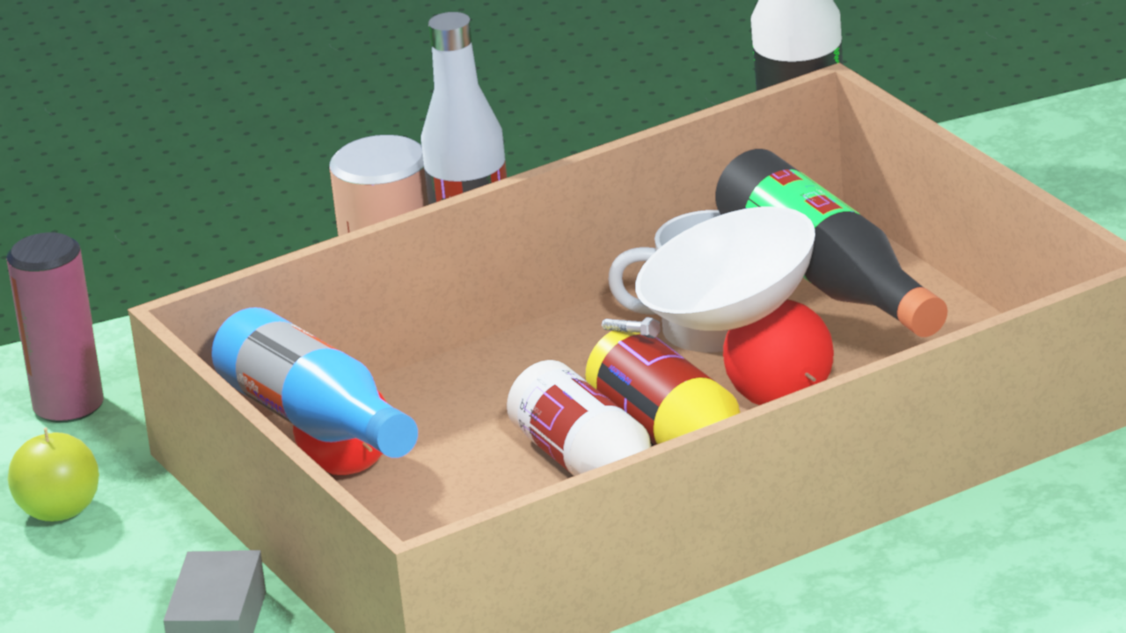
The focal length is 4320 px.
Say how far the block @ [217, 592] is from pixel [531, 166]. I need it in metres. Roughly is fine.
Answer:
2.5
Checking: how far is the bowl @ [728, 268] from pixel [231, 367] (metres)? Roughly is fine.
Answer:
0.4
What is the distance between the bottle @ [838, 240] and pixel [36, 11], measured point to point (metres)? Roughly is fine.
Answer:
3.0
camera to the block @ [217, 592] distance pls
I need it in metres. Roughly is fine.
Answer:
2.9
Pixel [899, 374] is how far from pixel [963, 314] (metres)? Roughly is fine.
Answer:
0.3
